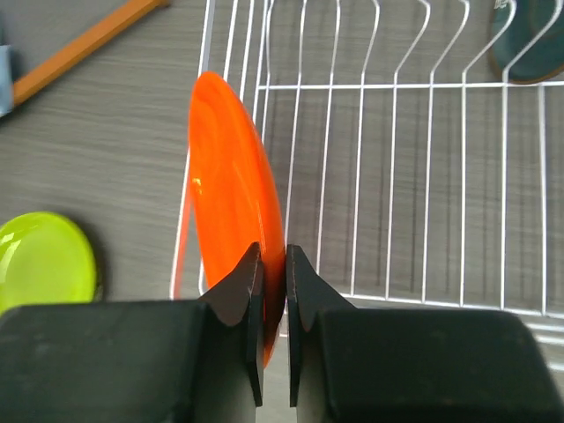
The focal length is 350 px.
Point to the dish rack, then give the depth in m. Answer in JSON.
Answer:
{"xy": [397, 85], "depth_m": 0.335}

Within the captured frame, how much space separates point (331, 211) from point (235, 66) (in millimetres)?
190

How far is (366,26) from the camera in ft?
1.151

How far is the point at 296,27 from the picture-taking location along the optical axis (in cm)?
36.6

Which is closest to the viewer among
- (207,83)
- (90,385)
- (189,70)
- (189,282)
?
(90,385)

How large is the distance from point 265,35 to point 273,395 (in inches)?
14.38

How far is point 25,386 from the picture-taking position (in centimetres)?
3.0

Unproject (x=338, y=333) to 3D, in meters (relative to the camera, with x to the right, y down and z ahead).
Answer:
(0.006, 0.013, 0.036)

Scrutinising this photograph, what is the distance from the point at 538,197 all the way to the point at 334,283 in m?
0.193

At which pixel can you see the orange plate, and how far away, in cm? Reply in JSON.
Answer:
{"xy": [233, 185], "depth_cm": 17.1}

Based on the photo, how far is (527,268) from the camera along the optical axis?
0.955ft

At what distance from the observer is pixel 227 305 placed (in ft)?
0.267

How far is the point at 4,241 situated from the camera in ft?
1.228

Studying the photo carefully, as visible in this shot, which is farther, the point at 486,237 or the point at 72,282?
the point at 72,282

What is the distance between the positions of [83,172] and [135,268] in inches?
5.17

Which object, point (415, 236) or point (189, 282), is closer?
point (415, 236)

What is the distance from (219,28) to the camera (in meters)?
0.384

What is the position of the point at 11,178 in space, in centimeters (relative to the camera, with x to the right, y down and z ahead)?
(-32.9, -3.9, 41.2)

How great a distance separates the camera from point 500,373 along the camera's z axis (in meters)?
0.030
